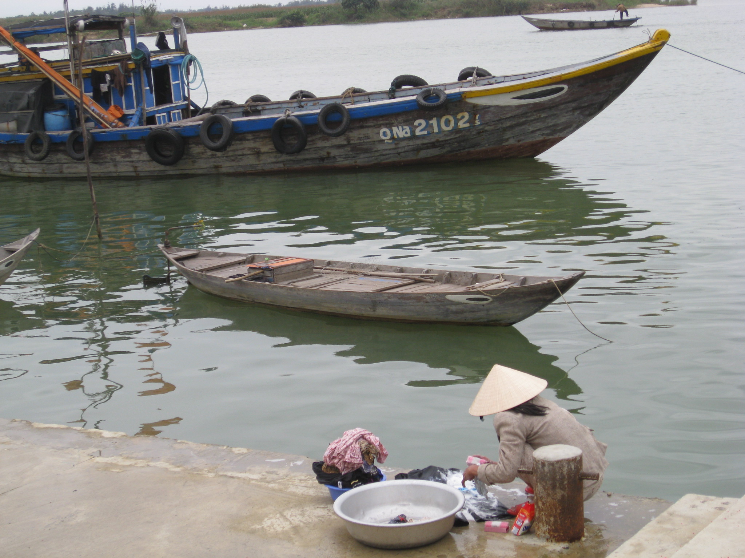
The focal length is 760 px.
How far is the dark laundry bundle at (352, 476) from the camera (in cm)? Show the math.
Edges: (316, 475), (383, 475)
True size ≈ 34.4 cm
Size in pixels = 383 − 316 = 67 px
Depth = focal length × true size / size in pixels = 760 × 34.4 / 67 = 390.2 cm
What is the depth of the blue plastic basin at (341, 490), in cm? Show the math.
Edges: (330, 496), (385, 474)
True size ≈ 30.0 cm
Size in pixels = √((385 − 330)² + (496 − 474)²) = 59 px
Depth = focal length × true size / size in pixels = 760 × 30.0 / 59 = 386.4 cm
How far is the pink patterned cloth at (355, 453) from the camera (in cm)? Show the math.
Edges: (322, 469), (387, 450)
True size ≈ 34.2 cm
Size in pixels = √((387 − 322)² + (469 − 450)²) = 68 px
Depth = focal length × true size / size in pixels = 760 × 34.2 / 68 = 382.2 cm
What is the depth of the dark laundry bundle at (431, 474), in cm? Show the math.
Edges: (394, 478), (459, 469)
True size ≈ 35.2 cm
Size in pixels = √((459 − 394)² + (478 − 469)²) = 66 px
Depth = focal length × true size / size in pixels = 760 × 35.2 / 66 = 405.3 cm
